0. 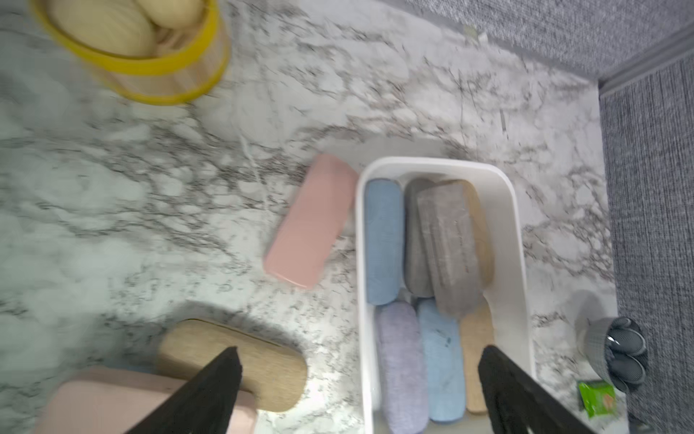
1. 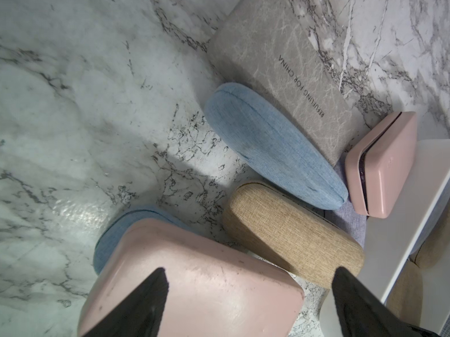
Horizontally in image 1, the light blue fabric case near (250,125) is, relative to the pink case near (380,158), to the left.
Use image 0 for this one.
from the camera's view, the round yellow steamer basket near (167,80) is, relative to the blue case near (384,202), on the left.
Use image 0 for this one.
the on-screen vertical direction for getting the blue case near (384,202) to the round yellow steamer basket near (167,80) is up
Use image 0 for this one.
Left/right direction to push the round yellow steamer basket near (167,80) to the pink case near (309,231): right.
